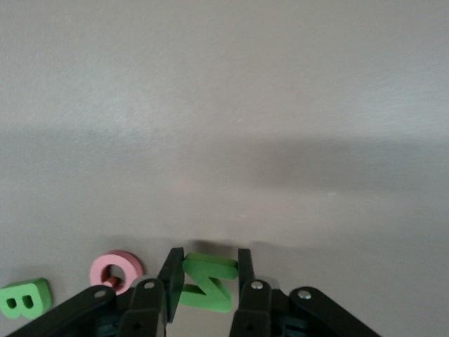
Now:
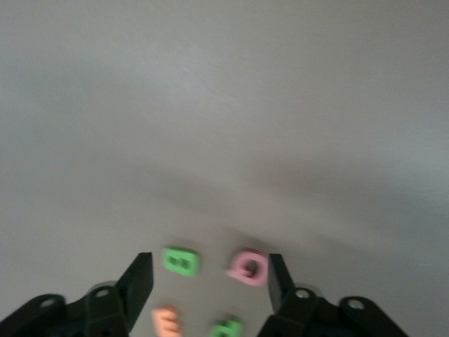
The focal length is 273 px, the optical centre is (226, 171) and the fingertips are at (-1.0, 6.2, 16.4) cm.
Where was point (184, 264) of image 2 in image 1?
[29, 302]
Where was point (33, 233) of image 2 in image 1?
out of view
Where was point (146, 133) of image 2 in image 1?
out of view
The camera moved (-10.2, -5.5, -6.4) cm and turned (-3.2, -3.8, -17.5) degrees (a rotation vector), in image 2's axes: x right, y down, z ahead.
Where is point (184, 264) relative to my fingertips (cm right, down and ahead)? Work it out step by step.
In image 1: (29, 302)
Lens distortion: small
Without the rotation = (29, 302) rotated by (3.2, 3.8, 17.5) degrees = (33, 221)
Disparity in x = 33 - 184 = -151 px
Pixels from centre = 33 - 226 = -193 px
Depth = (focal length * move right - pixels from centre * move ahead) / disparity = (273 * (-10.2) - (-193) * (-6.4)) / (-151) = (-2784.6 - 1235.2) / (-151) = -4019.8 / (-151) = 26.6 cm
Right of the camera = (x - centre x) * depth / focal length = (184 - 226) * 26.6 / 273 = -4.1 cm
Down from the camera = (y - centre y) * depth / focal length = (264 - 171) * 26.6 / 273 = 9.1 cm
Offset = (right, down, depth) - fingertips = (-4.1, 9.1, 26.6) - (-1.0, 6.2, 16.4) = (-3.1, 2.9, 10.2) cm
Between the fingers? no
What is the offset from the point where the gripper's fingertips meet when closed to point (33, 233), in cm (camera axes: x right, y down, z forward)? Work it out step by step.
In image 1: out of view, so can't triangulate
Estimated depth ~ 29.8 cm
Right of the camera ~ -21.4 cm
Down from the camera ~ 6.8 cm
Offset = (right, down, depth) - fingertips = (-21.4, 6.8, 29.8) - (-1.0, 6.2, 16.4) = (-20.4, 0.6, 13.4) cm
Between the fingers? no
